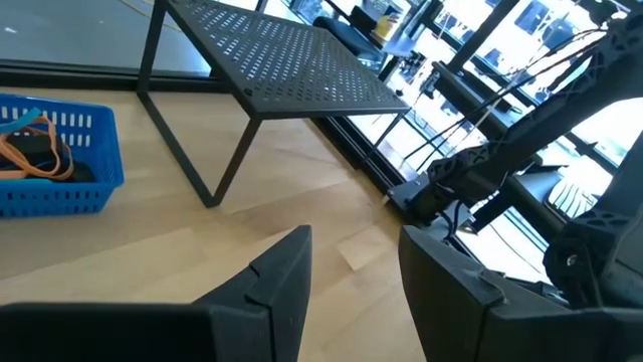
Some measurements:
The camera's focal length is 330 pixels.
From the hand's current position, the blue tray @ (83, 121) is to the left.
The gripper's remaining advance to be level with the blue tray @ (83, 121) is 245 millimeters.
